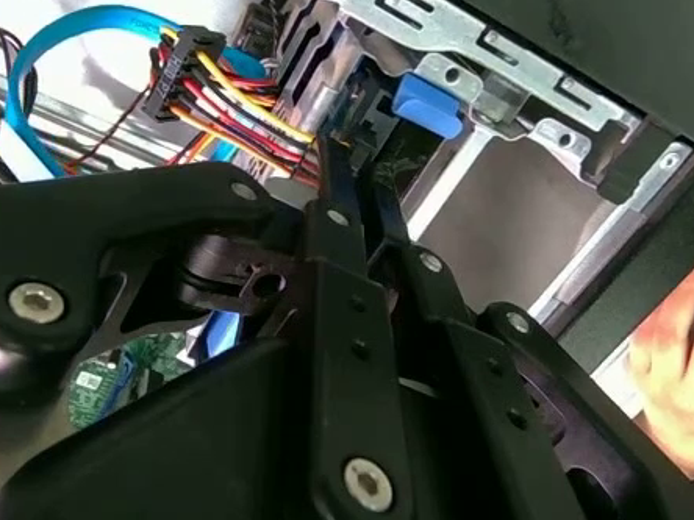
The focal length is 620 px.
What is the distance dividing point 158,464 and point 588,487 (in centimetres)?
7.1

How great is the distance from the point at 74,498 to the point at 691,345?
40.9 centimetres

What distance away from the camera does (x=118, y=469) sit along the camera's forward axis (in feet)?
0.20

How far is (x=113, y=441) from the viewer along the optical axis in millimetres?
64

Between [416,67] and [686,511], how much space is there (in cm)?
9.9

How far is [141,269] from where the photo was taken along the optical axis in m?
0.09

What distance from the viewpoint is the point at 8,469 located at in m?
0.06

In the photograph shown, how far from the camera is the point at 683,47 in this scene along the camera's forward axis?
0.439 feet

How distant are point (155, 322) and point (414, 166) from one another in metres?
0.08

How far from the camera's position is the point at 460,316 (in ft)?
0.37

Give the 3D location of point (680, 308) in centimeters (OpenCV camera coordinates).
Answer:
(20.1, 2.9, 39.0)

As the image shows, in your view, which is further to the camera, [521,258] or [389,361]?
[521,258]

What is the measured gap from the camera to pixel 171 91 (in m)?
0.14

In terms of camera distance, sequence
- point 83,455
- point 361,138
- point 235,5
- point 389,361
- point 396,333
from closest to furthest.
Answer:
point 83,455
point 389,361
point 396,333
point 361,138
point 235,5

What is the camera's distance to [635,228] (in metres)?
0.16

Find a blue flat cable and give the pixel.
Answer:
(61, 28)

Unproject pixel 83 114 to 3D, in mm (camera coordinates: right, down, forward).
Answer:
(-130, -72, 292)

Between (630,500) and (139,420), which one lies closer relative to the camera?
(139,420)
